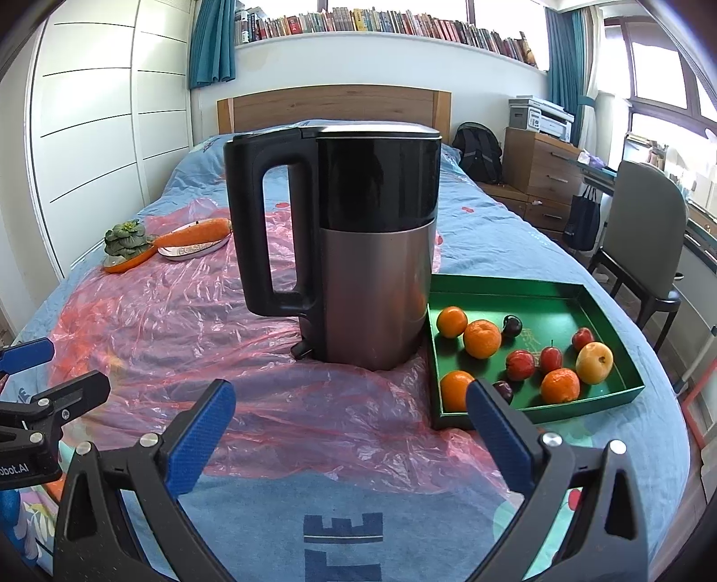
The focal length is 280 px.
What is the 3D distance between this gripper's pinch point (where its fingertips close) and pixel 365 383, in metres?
0.134

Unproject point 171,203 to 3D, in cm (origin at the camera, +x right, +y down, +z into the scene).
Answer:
(-69.7, -37.6, 86.5)

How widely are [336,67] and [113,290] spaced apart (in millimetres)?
1788

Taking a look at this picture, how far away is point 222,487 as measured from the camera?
0.173 m

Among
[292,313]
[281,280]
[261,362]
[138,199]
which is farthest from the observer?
[138,199]

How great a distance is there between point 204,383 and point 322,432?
137 mm

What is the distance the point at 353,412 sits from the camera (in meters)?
0.233

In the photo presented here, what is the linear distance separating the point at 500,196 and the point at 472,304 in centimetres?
144.9

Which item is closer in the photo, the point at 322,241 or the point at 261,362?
the point at 322,241

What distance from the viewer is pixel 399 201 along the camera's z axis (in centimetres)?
19.0

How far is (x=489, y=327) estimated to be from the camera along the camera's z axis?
0.275 meters

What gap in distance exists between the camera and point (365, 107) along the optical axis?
1434 millimetres

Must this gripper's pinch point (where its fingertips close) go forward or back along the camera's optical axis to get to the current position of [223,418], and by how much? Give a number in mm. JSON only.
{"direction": "back", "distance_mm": 33}

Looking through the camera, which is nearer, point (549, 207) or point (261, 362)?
point (261, 362)

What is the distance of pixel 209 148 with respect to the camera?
3.812ft

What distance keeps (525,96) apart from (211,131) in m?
2.191

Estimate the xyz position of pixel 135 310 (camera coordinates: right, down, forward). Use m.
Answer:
(-0.352, 0.017, 0.350)

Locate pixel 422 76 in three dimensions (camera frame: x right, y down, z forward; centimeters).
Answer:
(47.1, -146.6, 131.5)

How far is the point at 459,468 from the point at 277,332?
0.818 ft

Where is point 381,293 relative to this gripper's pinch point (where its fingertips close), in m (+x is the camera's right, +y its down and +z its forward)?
(0.025, -0.042, 0.107)

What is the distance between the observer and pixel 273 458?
0.199m

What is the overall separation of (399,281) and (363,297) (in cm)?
3.4

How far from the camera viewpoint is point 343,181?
182 millimetres

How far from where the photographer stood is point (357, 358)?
278 millimetres

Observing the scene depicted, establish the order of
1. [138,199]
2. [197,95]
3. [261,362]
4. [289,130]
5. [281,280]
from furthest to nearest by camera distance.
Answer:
[197,95] → [138,199] → [281,280] → [261,362] → [289,130]

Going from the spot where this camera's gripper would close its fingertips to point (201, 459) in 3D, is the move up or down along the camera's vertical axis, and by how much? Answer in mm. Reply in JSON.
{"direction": "down", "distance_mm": 18}

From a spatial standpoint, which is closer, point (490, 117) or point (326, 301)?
point (326, 301)
